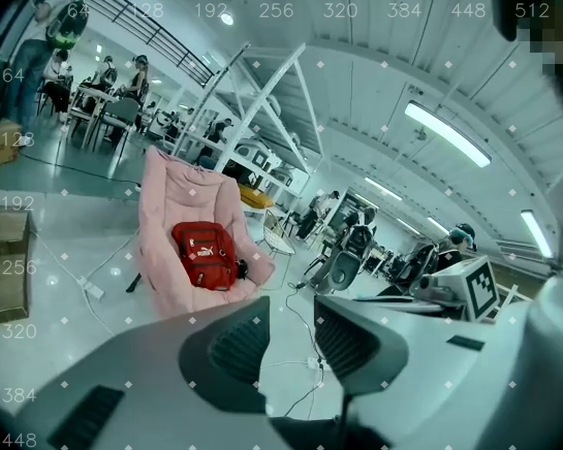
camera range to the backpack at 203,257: 2.3 feet
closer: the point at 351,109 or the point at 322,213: the point at 351,109
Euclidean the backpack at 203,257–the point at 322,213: 12.1 feet
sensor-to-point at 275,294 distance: 5.3 feet
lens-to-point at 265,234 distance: 5.5 feet
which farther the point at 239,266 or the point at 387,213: the point at 387,213
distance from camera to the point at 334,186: 15.1 feet
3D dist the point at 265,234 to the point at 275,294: 2.2 feet
